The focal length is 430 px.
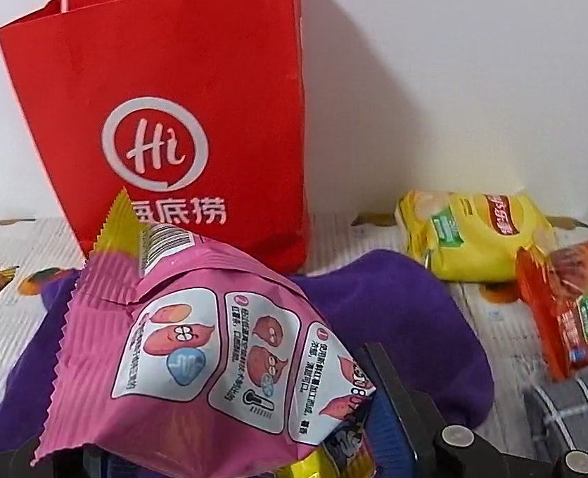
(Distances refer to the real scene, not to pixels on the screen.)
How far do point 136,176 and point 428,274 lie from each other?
0.259 meters

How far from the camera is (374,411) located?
94 millimetres

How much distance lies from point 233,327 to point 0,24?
0.460 metres

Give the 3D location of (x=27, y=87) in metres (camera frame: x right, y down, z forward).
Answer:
(-0.207, -0.121, 0.278)

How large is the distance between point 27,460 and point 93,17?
283 mm

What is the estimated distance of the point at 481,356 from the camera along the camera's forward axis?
28.4cm

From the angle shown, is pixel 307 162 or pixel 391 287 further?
pixel 307 162

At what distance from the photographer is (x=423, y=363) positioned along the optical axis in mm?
297

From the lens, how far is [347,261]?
439 millimetres

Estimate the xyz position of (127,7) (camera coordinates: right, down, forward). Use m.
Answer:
(-0.108, -0.156, 0.244)

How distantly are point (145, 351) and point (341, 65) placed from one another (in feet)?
1.222

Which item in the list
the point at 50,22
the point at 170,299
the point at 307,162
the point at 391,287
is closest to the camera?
the point at 170,299

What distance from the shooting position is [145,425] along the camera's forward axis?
7.1cm

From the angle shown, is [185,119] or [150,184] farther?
[150,184]

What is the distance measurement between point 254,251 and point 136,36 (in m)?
0.211

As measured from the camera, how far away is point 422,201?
424mm

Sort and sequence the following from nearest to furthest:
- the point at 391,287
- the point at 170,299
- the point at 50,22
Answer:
the point at 170,299
the point at 50,22
the point at 391,287

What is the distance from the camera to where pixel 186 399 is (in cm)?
7.6

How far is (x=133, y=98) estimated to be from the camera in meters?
0.288

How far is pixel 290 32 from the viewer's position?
0.263 metres

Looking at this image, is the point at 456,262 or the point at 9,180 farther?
the point at 9,180

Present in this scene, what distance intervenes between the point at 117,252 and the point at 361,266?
11.91 inches

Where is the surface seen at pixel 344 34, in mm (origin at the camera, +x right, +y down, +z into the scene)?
(50, -191, 372)
